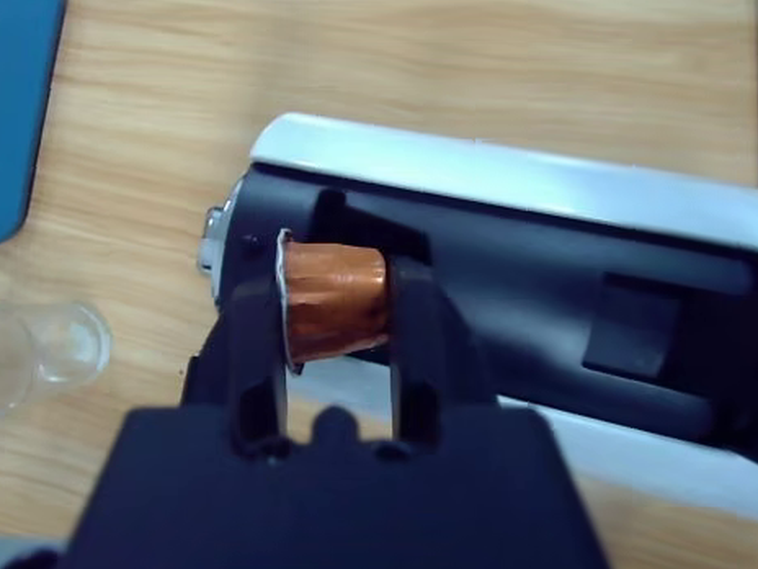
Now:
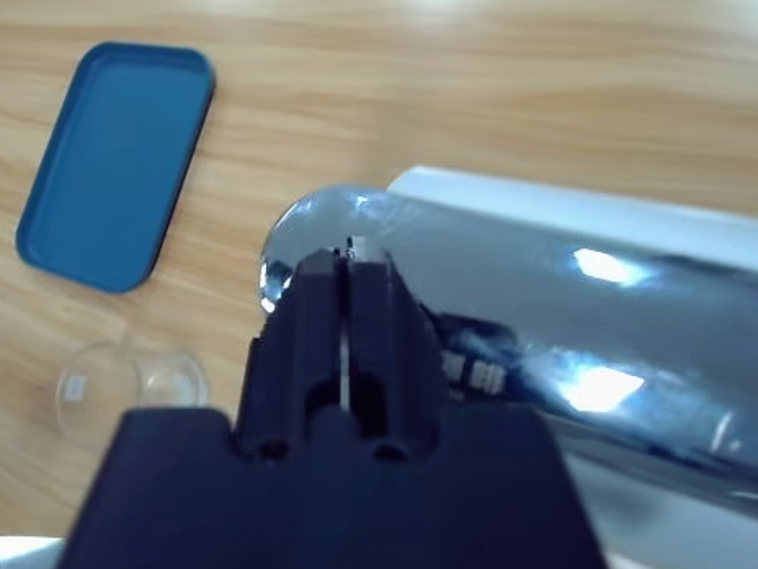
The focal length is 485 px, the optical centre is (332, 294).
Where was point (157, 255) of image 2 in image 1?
[29, 200]
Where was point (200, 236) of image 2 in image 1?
[74, 174]
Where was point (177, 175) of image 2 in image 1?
[37, 107]
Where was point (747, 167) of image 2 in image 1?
[601, 83]
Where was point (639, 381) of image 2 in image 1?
moved
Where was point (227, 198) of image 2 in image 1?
[100, 131]
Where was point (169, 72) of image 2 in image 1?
out of view
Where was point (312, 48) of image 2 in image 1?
out of view
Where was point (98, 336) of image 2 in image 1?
out of view
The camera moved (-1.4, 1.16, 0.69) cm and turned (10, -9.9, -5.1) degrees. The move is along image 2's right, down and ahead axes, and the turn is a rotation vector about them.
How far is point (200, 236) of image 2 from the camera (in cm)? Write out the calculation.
Same point in image 1: (74, 174)
Lens distortion: small
With the camera's turn undone = (74, 174) rotated by (-10, 9.9, 5.1) degrees = (186, 250)
Parallax in x = 186 - 200 = -14 px
Pixels from centre = 186 - 332 = -146 px
Depth = (focal length * move right - pixels from centre * move ahead) / parallax = (485 * (-1.4) - (-146) * 0.69) / (-14) = (-679 - (-100.74)) / (-14) = -578.26 / (-14) = 41.3 cm
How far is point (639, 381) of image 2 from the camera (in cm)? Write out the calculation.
Same point in image 1: it moved, so can't triangulate
Depth ≈ 10.1 cm
